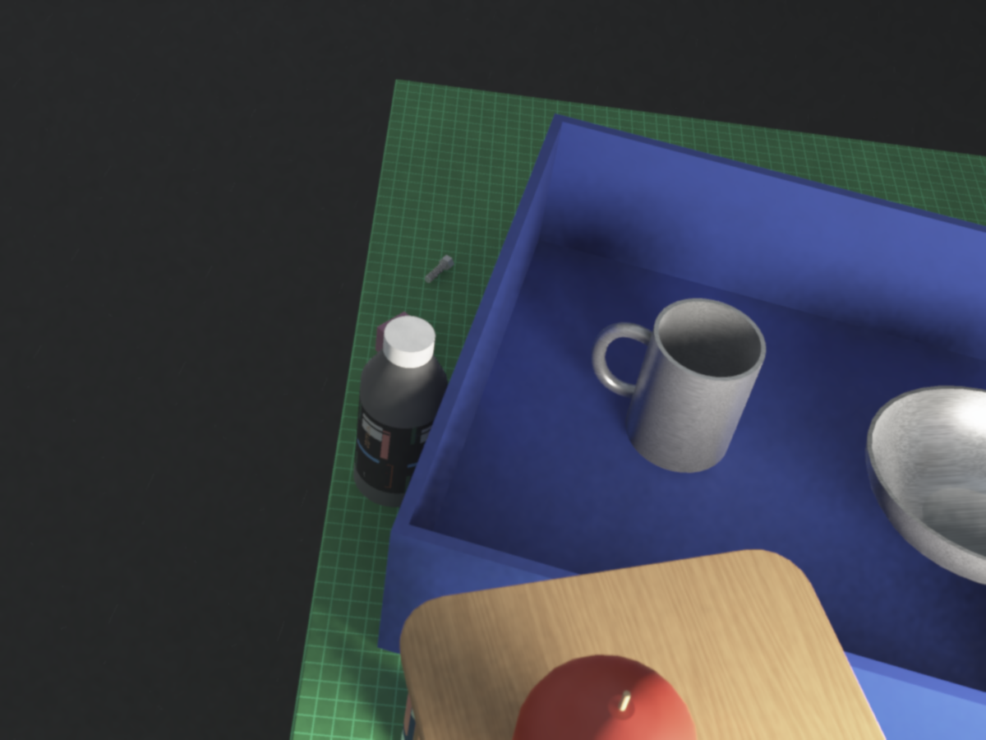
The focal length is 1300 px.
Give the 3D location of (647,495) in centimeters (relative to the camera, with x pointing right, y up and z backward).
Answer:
(10.5, -8.5, -88.5)

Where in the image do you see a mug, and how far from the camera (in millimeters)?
[679, 398], 853 millimeters

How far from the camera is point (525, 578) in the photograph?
69.5cm

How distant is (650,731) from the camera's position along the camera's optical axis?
18.84 inches

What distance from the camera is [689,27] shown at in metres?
2.843

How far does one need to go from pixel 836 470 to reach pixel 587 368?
0.191m

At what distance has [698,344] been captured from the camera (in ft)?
2.990

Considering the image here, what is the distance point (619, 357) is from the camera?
970 millimetres

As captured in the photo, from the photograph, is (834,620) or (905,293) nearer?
(834,620)

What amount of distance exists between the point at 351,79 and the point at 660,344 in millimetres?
1840

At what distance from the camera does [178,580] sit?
5.752 ft

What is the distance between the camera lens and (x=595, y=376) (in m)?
0.954

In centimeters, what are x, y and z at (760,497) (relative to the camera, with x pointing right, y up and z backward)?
(18.4, -8.7, -89.7)

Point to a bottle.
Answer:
(397,409)

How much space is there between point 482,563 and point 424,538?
0.111ft

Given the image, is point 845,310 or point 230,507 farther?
point 230,507

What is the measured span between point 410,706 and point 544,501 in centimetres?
20.9

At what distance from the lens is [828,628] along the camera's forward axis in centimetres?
59.6

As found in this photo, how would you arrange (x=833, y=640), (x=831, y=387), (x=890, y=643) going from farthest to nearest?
(x=831, y=387) > (x=890, y=643) > (x=833, y=640)
